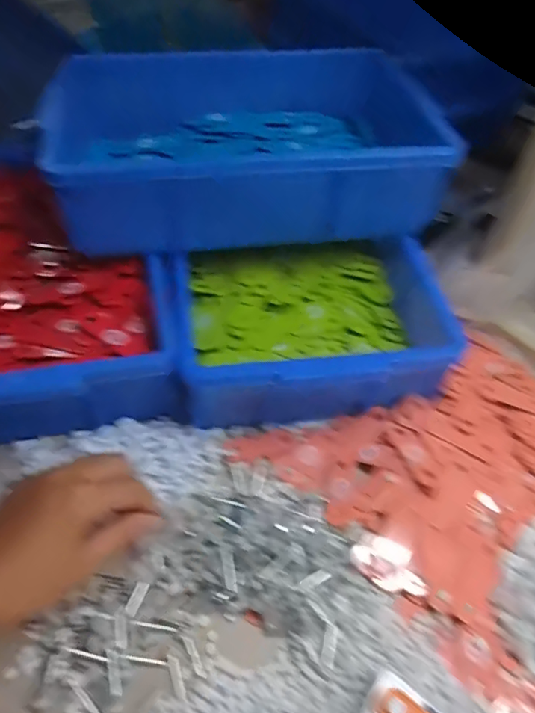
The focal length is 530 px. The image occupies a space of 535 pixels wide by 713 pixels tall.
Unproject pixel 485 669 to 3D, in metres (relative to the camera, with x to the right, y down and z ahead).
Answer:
(0.154, 0.221, 0.375)

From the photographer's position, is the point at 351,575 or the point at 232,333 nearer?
the point at 351,575

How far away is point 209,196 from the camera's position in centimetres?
45.8

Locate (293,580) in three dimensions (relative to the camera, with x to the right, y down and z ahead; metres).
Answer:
(0.019, 0.165, 0.392)

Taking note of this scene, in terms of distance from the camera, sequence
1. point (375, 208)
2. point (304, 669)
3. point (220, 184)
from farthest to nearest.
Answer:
1. point (375, 208)
2. point (220, 184)
3. point (304, 669)

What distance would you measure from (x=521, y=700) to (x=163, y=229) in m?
0.46

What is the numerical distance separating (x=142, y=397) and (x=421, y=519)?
0.25 m

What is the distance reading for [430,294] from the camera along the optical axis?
1.661ft

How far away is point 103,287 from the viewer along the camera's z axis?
51.0 cm

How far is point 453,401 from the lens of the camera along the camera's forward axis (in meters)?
0.49

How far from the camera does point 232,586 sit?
386 millimetres

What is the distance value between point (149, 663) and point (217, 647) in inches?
1.86

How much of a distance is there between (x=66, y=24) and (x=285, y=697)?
1.22m

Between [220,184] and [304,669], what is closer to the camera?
[304,669]

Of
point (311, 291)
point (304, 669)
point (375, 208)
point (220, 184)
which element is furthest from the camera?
point (311, 291)

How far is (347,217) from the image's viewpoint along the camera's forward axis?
50.4cm

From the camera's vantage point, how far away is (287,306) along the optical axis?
549 mm

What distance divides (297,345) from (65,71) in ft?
1.16

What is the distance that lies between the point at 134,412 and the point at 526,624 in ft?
1.15

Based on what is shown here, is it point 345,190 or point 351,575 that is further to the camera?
point 345,190

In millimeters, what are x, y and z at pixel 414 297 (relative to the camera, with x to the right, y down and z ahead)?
(146, -59, 529)

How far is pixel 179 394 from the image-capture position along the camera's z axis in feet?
1.49

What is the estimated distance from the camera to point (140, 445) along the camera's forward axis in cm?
46.6
